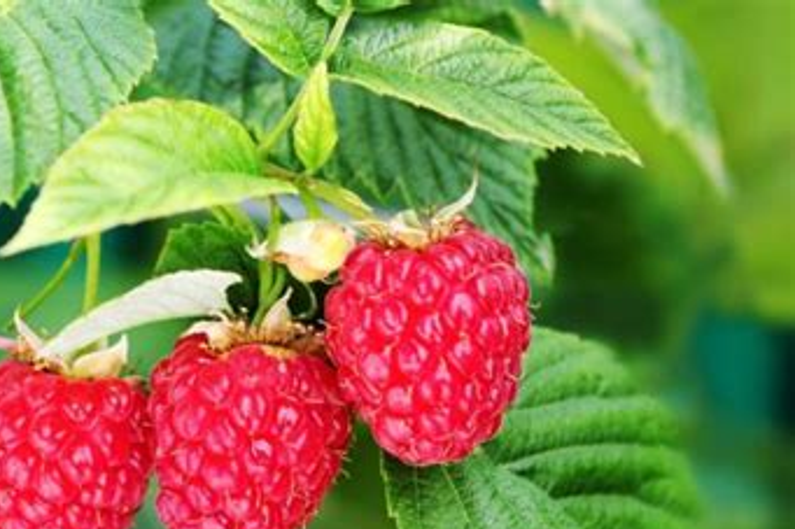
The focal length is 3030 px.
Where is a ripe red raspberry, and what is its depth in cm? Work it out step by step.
Location: (430, 341)
Opposite edges: (420, 464), (458, 222)
Size in the image = √((458 − 420)² + (464 − 222)²) = 245 px
True size ≈ 2.3 cm
Distance from the camera = focal length × true size ÷ size in the image = 3030 × 2.3 ÷ 245 = 28.4 cm
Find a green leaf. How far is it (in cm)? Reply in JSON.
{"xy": [567, 523], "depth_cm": 31.0}
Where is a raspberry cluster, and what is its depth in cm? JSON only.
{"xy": [250, 411], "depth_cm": 28.8}
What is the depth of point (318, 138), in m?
0.285
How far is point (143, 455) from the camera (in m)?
0.298
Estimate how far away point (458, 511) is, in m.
0.299
